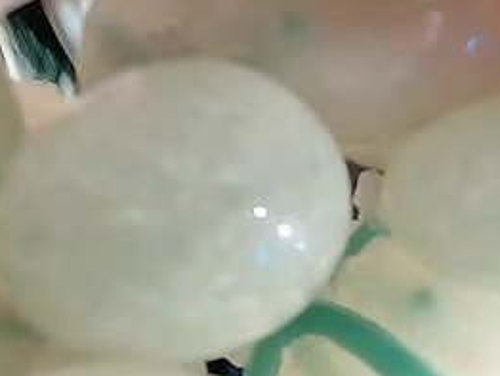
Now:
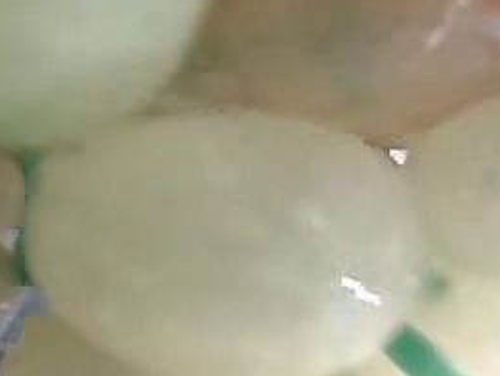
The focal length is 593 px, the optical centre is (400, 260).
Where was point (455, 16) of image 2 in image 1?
moved
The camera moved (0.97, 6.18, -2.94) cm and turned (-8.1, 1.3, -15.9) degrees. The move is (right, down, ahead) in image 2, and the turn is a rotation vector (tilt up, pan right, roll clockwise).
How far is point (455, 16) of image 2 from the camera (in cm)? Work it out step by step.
In image 1: it moved, so can't triangulate
Estimated depth ≈ 6.2 cm
